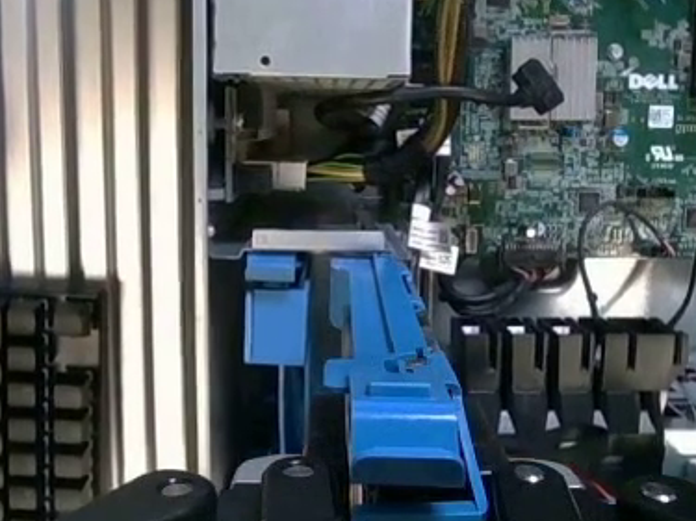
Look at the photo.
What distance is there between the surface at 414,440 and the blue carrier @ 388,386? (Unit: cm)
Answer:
They're about 1.7 cm apart.
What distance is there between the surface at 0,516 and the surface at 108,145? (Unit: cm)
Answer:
They're about 20.8 cm apart.
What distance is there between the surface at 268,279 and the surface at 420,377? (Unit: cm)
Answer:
They're about 11.2 cm apart.
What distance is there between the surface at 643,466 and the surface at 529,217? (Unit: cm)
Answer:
They're about 13.4 cm apart.
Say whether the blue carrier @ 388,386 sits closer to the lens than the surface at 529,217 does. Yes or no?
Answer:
yes
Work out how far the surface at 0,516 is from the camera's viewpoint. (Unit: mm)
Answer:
Around 396 mm.
